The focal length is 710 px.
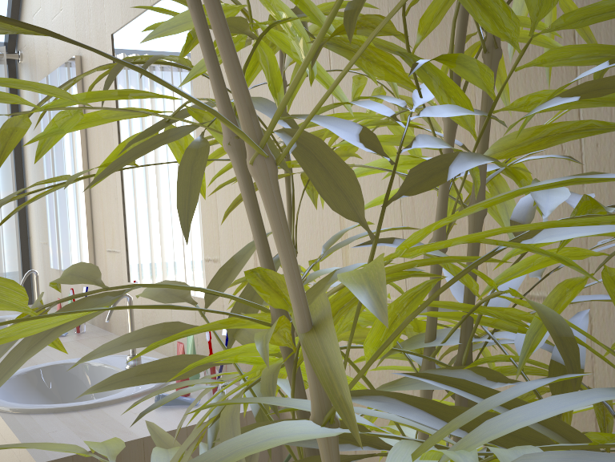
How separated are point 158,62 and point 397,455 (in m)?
0.41

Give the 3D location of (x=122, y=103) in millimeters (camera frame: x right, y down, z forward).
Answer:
(-630, -433, 2406)

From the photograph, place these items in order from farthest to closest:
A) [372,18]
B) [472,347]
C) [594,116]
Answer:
[594,116] → [472,347] → [372,18]

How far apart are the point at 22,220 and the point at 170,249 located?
1.98m

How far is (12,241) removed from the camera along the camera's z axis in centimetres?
367

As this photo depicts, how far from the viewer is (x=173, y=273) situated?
2142mm

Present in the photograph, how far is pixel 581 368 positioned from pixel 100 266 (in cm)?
253

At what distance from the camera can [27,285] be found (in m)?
3.80

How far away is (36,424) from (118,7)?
1.40 meters

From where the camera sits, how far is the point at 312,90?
1426 mm

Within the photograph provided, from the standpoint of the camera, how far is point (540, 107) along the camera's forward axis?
347mm

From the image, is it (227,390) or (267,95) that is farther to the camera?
(227,390)

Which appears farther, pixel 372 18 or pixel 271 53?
pixel 271 53

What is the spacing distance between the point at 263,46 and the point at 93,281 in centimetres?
19

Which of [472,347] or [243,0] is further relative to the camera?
[243,0]

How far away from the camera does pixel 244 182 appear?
0.38 m

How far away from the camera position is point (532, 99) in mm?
395

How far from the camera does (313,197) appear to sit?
69 cm

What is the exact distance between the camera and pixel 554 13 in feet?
2.02

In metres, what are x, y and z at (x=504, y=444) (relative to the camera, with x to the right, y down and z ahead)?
(0.10, 0.11, 0.38)

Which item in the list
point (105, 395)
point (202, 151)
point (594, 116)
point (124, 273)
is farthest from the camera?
point (124, 273)

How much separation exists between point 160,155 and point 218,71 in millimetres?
1836

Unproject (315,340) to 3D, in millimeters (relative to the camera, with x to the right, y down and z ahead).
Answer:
(3, 40, 265)
